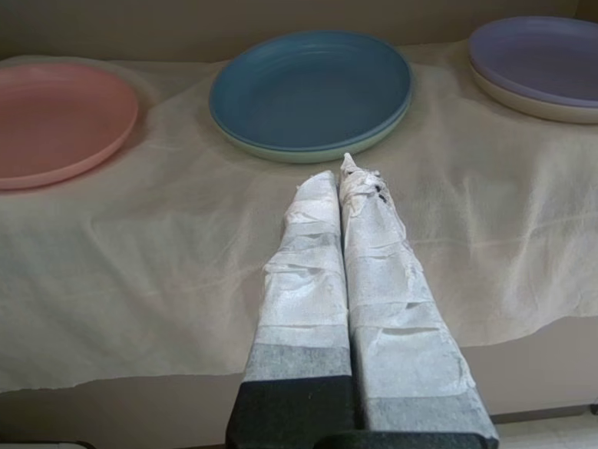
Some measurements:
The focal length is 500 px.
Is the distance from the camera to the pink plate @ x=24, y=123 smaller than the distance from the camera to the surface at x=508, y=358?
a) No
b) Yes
b

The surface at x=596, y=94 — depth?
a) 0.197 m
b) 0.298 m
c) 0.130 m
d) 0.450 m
d

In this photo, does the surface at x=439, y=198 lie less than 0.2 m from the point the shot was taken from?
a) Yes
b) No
b

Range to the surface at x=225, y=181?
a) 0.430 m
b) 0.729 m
a

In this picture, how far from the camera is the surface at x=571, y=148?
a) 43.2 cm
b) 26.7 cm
a

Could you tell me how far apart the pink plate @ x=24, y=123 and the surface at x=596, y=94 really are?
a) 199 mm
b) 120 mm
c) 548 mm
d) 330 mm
c

